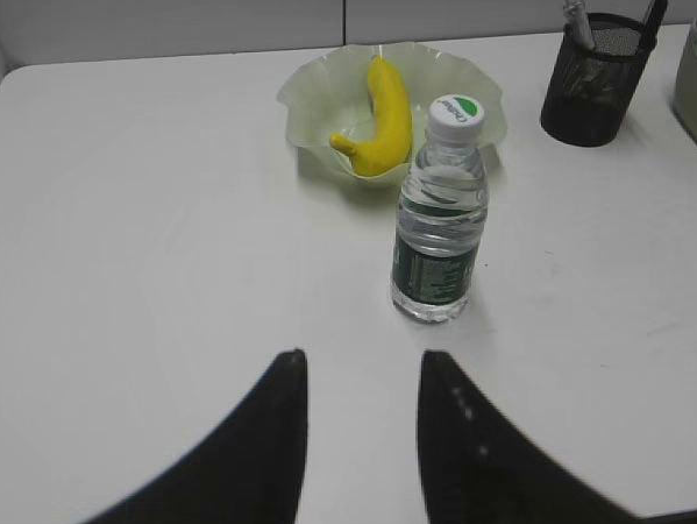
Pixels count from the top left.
- I want to know how far the spot at pixel (542, 98) is from the spot at pixel (227, 305). Answer in centimetres. Format: JSON
- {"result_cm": 41.4}
- Could you tell me how far apart the spot at pixel (450, 397) and the spot at pixel (119, 423) really are (centimetres)? Format: JSON
- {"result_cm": 33.4}
- How far back from the lens is the spot at pixel (542, 98) (centimetres)? Format: JSON
- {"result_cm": 62.1}
- Give the range difference of the spot at pixel (227, 305) relative to the spot at pixel (450, 397). Answer in centimetres. Format: JSON
- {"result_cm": 34.0}
- For this image, is the spot at pixel (450, 327) less than 100 cm away from the camera? Format: JSON
- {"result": true}
- Give the depth of the spot at pixel (177, 475) relative to the camera. Answer in centimetres. Format: JSON
- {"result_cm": 7.5}
- depth of the spot at pixel (666, 505)
Answer in centimetres. Format: JSON
- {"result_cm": 34.5}
- What depth does the camera see the spot at pixel (119, 423) at (centimetres)? Format: JSON
- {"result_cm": 37.5}
